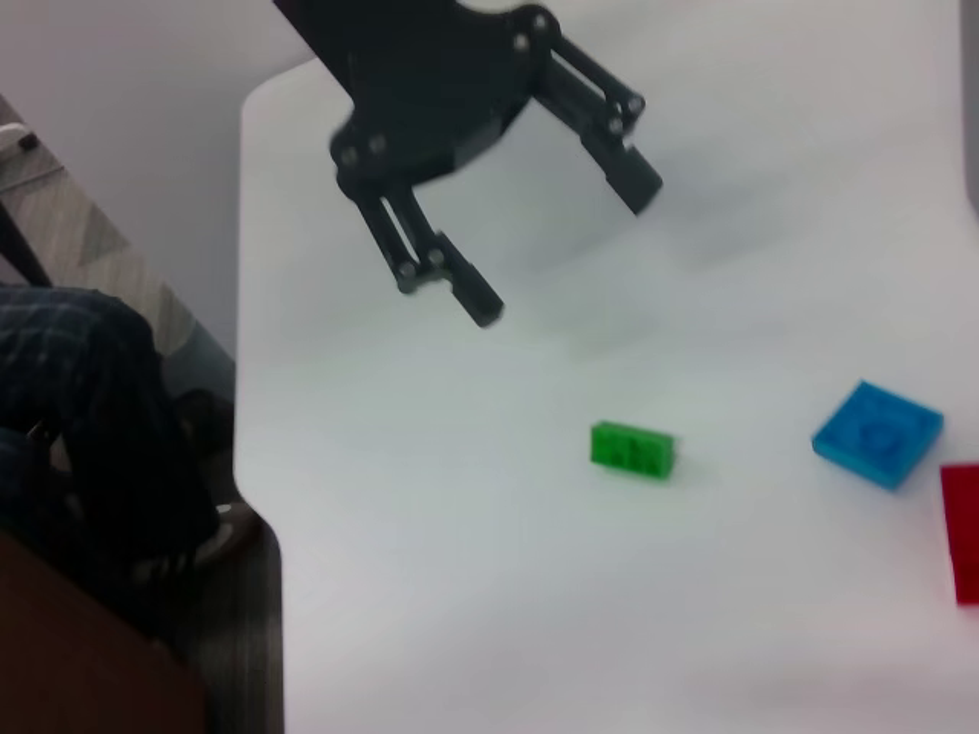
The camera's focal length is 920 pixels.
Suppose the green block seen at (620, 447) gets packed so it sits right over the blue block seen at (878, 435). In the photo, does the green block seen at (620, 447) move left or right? right
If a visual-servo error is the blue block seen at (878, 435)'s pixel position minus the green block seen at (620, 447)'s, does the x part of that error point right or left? right
